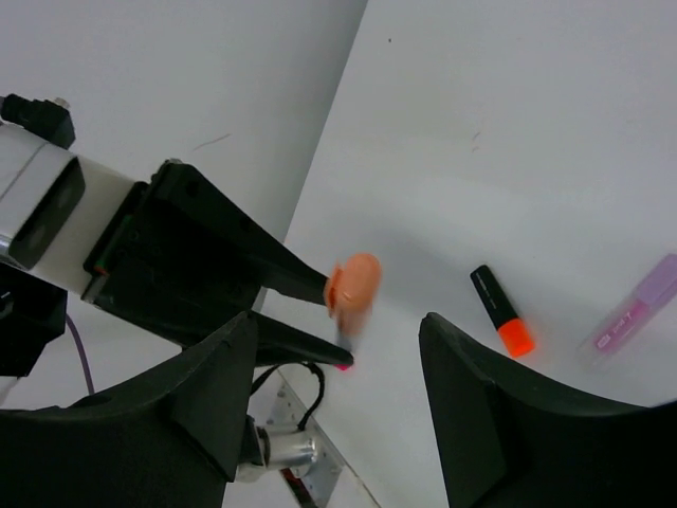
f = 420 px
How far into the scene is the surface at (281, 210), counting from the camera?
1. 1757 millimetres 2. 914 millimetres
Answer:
2
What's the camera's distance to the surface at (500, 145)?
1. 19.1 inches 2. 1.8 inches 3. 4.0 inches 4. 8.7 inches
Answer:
1
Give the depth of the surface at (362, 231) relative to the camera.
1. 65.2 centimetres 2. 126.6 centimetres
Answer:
1
